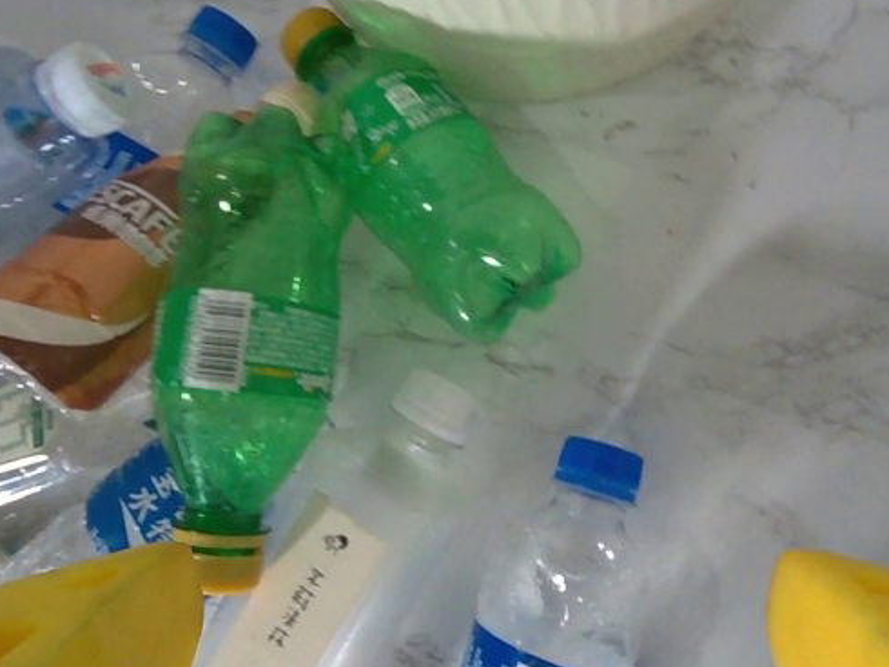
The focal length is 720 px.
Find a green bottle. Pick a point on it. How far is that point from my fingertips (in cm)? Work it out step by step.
Where the fingertips would meet: at (485, 587), depth ≈ 9.3 cm
Green bottle: at (483, 241), depth ≈ 25.7 cm
Ahead = object depth − fingertip depth = 25.7 − 9.3 = 16.4 cm
Right of the fingertips ≈ 0.1 cm
Down from the fingertips ≈ -6.1 cm
Total distance = √(ahead² + right² + down²) = √(16.4² + 0.1² + (-6.1)²) = 17.5 cm
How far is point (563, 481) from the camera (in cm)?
25.7
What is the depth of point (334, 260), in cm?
25.8
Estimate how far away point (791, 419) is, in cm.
26.8
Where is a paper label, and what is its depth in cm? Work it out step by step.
Location: (325, 570)
Edges: (244, 612), (320, 661)
Apparent span = √((320 − 244)² + (661 − 612)²) = 90 px
Real span ≈ 3.2 cm
Depth = focal length × real span / apparent span = 720 × 3.2 / 90 = 25.6 cm
